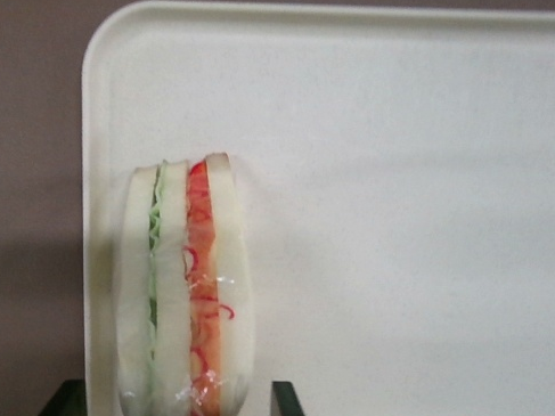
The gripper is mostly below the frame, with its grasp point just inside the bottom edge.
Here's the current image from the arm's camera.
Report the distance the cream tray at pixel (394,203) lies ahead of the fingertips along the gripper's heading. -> About 6.9 centimetres.
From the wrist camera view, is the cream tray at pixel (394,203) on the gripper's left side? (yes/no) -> No.
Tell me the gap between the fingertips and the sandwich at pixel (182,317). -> Close to 3.0 centimetres.
